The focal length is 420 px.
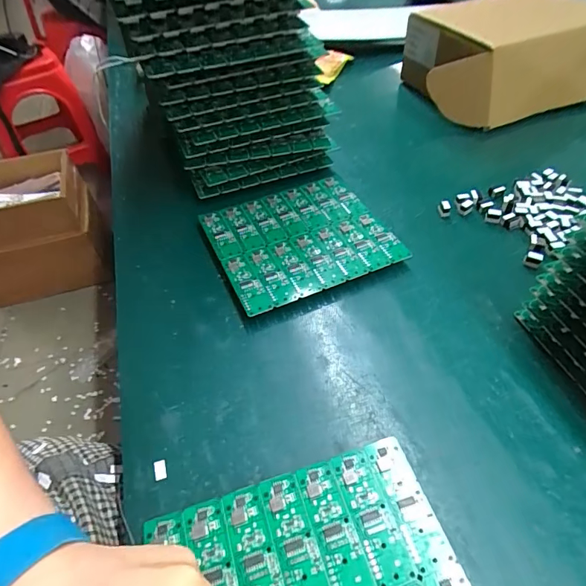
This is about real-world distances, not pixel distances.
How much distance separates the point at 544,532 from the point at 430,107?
541 millimetres

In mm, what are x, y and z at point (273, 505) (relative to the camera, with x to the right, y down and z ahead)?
(-11, 117, 233)

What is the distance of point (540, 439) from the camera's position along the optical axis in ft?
0.863

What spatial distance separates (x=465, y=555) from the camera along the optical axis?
225 millimetres

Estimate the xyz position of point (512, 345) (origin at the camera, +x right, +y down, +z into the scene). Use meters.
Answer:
(0.162, 0.039, 0.311)

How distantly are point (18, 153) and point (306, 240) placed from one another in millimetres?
1290

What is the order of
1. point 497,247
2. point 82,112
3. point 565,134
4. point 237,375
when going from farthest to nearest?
point 82,112 > point 565,134 > point 497,247 > point 237,375

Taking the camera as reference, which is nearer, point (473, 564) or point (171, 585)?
point (171, 585)

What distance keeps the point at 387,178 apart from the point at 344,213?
0.095 meters

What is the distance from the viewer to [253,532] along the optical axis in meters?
0.225

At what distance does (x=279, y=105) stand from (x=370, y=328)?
24.0cm

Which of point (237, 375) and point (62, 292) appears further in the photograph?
point (62, 292)

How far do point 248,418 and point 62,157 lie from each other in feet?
3.888

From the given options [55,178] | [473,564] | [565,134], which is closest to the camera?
[473,564]

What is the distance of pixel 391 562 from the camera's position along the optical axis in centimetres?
21.4

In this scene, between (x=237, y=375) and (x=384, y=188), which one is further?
(x=384, y=188)

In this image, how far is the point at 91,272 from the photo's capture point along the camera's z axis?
1302 millimetres

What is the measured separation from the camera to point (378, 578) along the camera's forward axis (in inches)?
8.25

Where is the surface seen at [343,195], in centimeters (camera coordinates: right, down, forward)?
(5.1, -9.8, 42.4)

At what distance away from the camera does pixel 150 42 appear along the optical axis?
1.094ft

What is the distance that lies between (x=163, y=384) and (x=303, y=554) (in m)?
0.145

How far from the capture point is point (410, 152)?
511mm

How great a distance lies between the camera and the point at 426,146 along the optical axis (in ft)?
1.705
